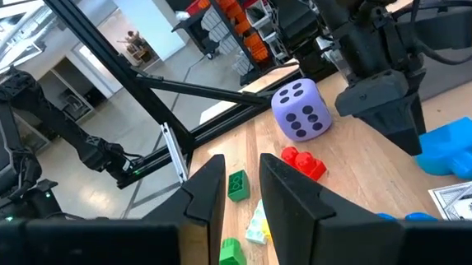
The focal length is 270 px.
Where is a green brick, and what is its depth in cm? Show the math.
Pixel: (239, 192)
Opposite edges: (238, 171), (238, 200)
Apparent size = 200 - 171 = 29 px
Real size ≈ 5.1 cm
Depth = focal length × real size / apparent size = 270 × 5.1 / 29 = 47.5 cm
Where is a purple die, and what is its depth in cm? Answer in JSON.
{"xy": [301, 112], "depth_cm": 42.8}
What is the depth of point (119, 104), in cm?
524.4
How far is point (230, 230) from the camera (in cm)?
41.7
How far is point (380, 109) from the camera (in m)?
0.259
